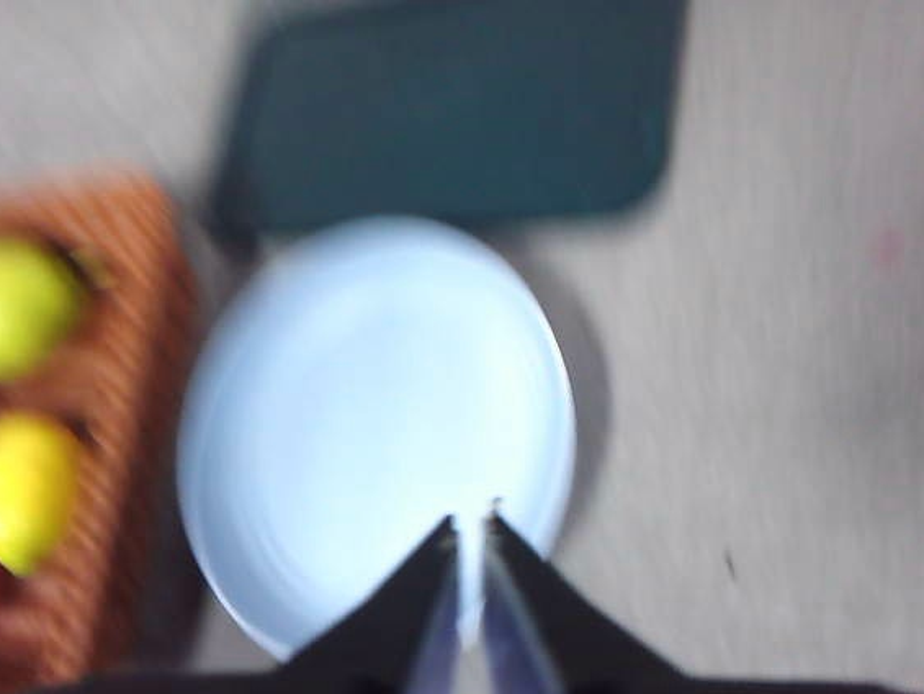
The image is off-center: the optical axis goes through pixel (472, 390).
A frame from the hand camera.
How is the lemon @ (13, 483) positioned relative to the camera? Give its x, y, z in cm, where the axes are x right, y down, z forward. Answer: (-22.5, 4.6, 36.3)
